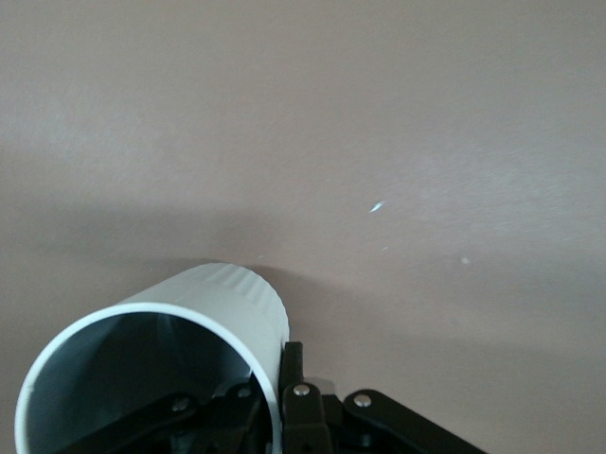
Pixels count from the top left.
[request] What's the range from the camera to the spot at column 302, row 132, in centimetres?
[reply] 21.7 cm.
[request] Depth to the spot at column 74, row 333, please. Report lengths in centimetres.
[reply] 11.7 cm.
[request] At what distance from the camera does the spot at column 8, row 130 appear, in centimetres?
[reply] 22.4 cm.
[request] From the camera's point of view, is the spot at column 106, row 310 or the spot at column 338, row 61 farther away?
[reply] The spot at column 338, row 61.
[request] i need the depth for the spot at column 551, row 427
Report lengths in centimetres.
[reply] 22.2 cm.
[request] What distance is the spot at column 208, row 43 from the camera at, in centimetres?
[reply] 21.6 cm.
